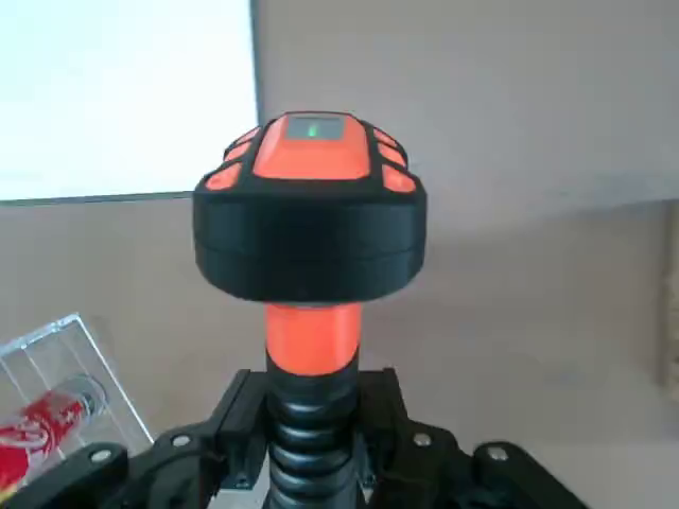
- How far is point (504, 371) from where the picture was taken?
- around 0.424 metres
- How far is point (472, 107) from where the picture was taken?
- around 0.387 metres
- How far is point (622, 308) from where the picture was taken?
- around 0.410 metres
